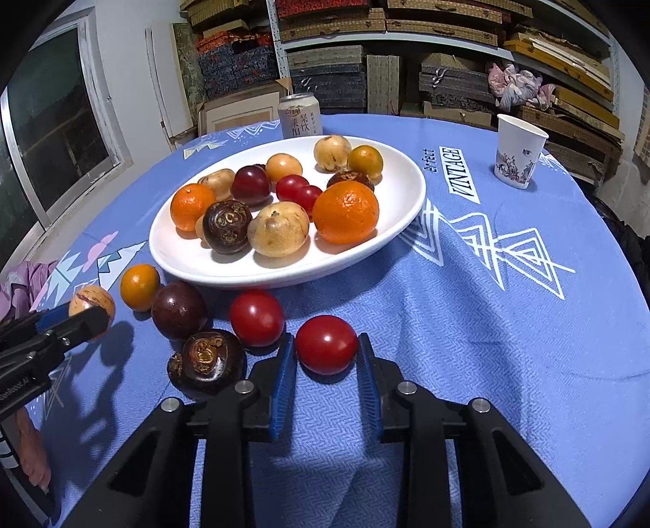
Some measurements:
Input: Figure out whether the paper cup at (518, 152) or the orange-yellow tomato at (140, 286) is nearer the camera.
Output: The orange-yellow tomato
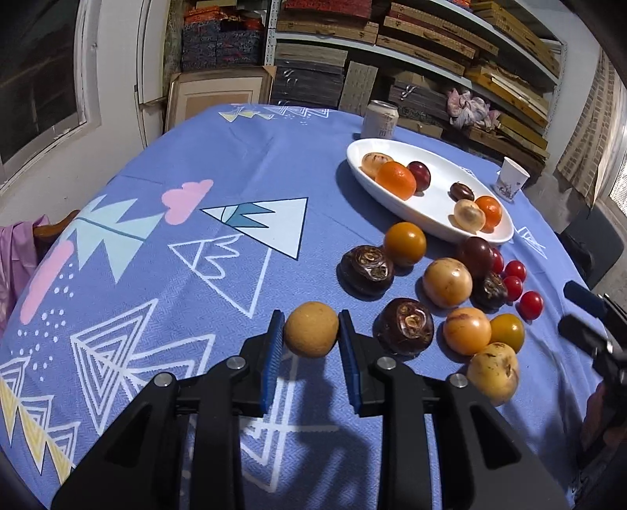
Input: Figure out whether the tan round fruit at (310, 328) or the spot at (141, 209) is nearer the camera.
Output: The tan round fruit at (310, 328)
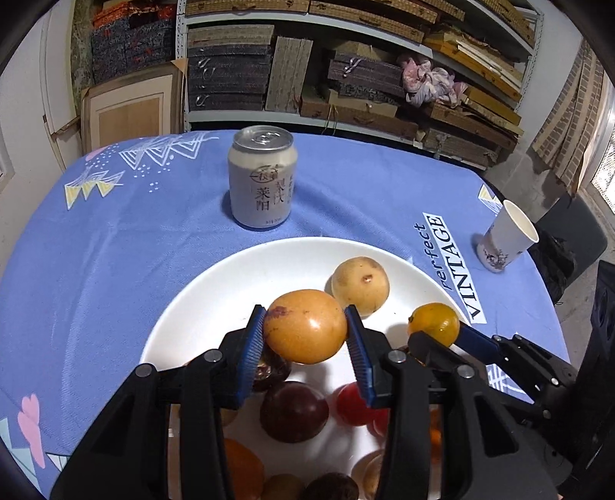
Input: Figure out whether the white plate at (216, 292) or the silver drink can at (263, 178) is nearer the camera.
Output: The white plate
